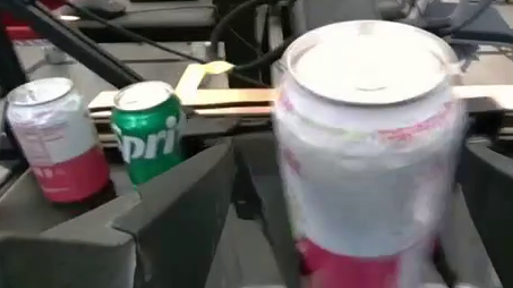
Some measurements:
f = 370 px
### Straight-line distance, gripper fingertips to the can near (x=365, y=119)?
My estimate: 0.013 m.

